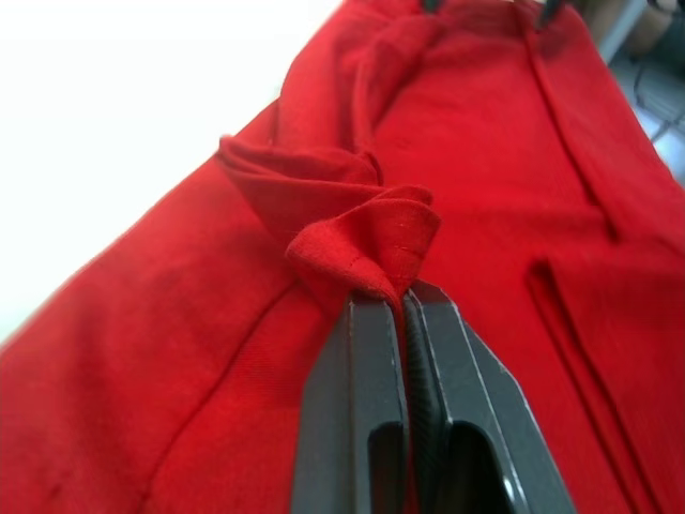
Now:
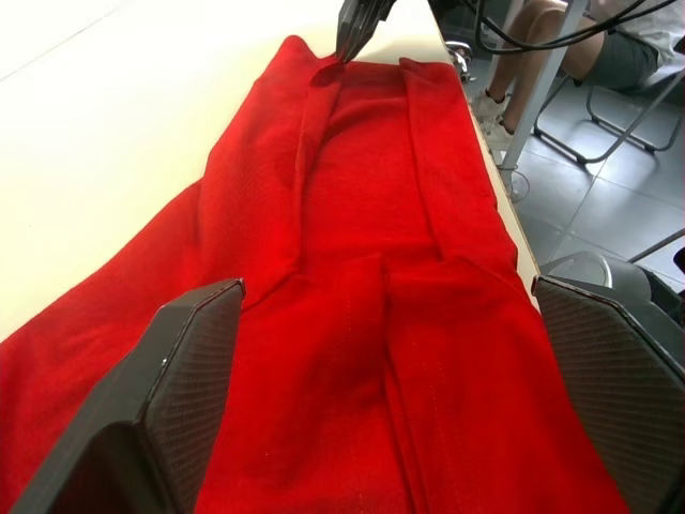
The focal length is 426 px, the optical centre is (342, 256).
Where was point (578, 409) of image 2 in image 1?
on the gripper
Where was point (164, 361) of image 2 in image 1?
on the gripper
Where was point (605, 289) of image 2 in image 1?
on the gripper
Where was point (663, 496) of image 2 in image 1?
on the gripper
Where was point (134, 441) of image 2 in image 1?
on the gripper
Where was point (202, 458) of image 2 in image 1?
on the gripper
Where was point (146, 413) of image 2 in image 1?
on the gripper
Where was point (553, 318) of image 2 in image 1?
on the gripper
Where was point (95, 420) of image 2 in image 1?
on the gripper
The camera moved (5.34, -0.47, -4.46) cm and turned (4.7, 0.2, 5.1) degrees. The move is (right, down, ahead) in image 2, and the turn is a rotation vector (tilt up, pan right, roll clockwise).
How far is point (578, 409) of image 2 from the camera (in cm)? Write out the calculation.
Same point in image 1: it moves with the camera, so can't triangulate
Depth ≈ 8.2 cm
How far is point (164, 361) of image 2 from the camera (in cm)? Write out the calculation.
Same point in image 1: it moves with the camera, so can't triangulate
Depth ≈ 6.3 cm
